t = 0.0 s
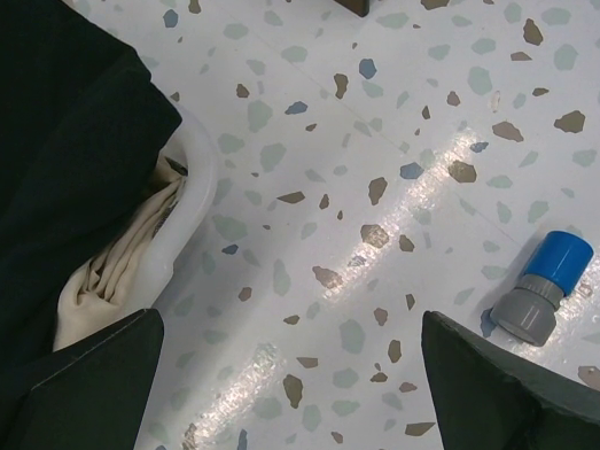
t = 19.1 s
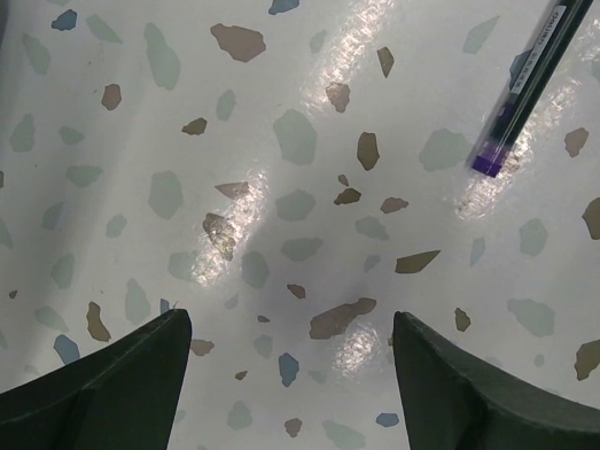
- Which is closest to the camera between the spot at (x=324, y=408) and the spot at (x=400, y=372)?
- The spot at (x=400, y=372).
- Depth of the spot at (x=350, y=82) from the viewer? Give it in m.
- 0.166 metres.
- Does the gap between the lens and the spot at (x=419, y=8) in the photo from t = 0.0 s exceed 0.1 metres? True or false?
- True.
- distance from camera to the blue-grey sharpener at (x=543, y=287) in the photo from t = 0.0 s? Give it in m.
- 0.243 metres.
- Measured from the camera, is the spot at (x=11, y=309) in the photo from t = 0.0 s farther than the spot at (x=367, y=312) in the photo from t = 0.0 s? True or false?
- False.
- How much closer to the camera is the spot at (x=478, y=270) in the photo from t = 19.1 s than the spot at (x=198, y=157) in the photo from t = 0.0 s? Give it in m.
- 0.032 metres.
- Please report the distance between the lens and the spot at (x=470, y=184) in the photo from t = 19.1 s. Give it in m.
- 0.167 metres.
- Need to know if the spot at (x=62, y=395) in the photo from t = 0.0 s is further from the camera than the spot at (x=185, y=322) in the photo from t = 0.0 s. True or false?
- False.
